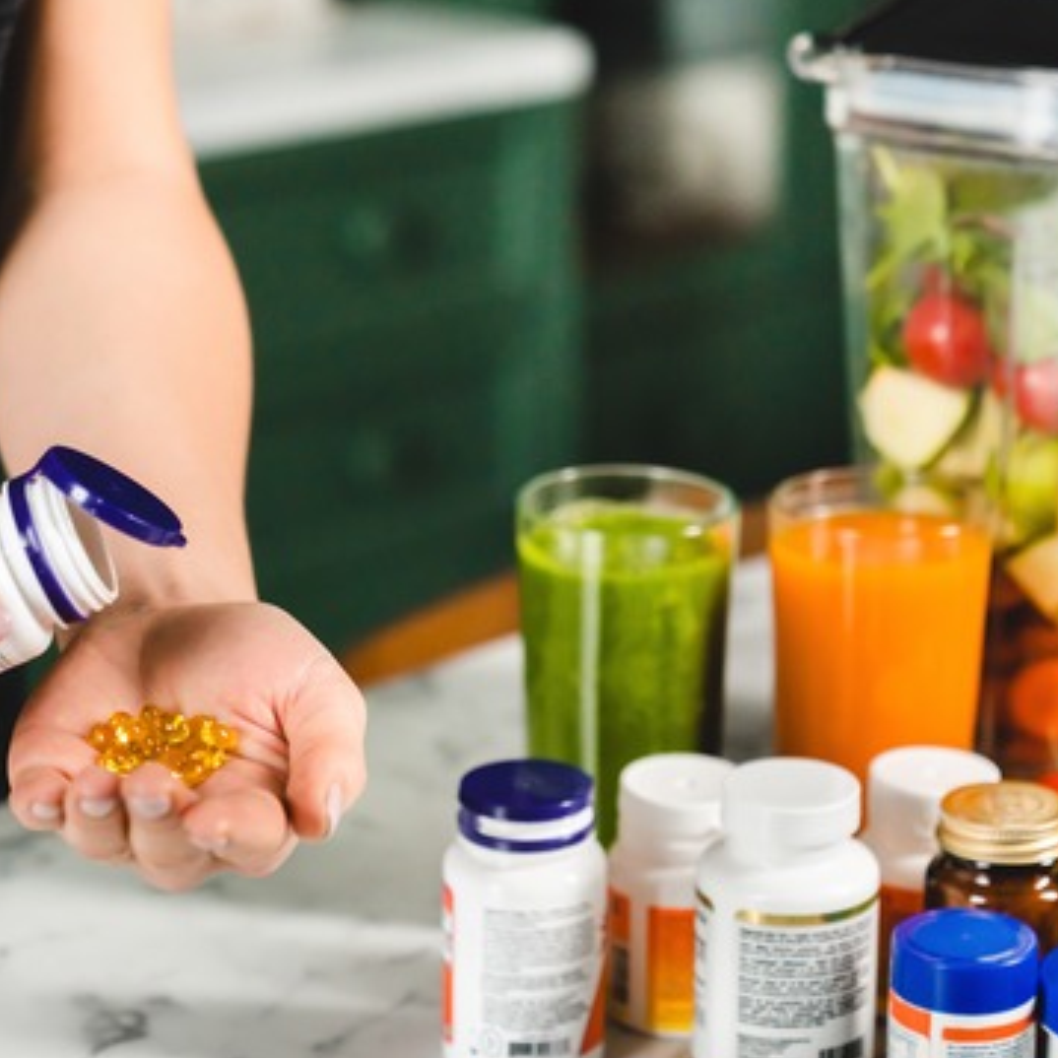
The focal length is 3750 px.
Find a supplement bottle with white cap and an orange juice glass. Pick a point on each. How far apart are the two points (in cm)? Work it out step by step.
Supplement bottle with white cap: at (787, 941), depth: about 110.6 cm
Orange juice glass: at (873, 619), depth: about 127.6 cm
Gap in the image plane: about 10.3 cm
Depth gap = 127.6 - 110.6 = 17.0 cm
Distance = sqrt(gap in the image plane^2 + depth gap^2) = sqrt(10.3^2 + 17.0^2) = 19.9 cm
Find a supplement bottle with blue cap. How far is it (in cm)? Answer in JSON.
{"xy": [19, 554], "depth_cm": 101.2}
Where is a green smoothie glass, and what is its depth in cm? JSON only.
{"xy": [625, 616], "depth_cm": 126.9}
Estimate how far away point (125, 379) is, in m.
1.236
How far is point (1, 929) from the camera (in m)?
1.232
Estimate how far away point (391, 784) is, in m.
1.346
